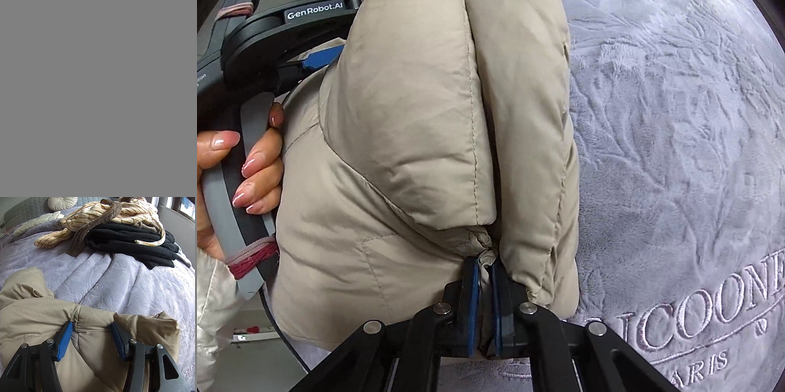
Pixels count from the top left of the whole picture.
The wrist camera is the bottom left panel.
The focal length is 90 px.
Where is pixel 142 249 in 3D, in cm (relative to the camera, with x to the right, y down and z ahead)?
(13.2, -13.1, 21.9)

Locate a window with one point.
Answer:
(187,205)

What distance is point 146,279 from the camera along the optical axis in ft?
0.736

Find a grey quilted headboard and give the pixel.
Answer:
(21, 213)

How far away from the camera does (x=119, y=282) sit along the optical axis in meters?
0.208

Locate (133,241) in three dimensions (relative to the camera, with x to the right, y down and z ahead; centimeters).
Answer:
(10.7, -15.6, 22.2)

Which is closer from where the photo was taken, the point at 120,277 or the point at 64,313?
the point at 64,313

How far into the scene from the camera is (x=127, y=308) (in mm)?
182

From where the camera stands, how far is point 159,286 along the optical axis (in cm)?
22.0

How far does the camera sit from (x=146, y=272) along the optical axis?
0.776 feet

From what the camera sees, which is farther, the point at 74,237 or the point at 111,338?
the point at 74,237

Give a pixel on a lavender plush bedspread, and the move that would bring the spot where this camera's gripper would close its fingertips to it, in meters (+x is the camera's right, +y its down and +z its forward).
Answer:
(121,287), offset (0.061, -0.057, 0.074)

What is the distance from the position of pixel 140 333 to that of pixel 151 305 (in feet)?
0.386

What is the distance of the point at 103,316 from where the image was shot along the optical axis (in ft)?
0.352

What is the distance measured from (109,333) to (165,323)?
76 millimetres

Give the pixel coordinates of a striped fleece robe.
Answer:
(106,213)

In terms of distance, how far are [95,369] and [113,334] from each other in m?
0.051

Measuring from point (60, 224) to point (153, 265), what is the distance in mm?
458

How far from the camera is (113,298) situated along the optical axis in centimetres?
19.1

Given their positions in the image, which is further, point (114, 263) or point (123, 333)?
point (114, 263)

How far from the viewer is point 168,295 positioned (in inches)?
8.13

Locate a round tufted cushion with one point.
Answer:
[62, 203]
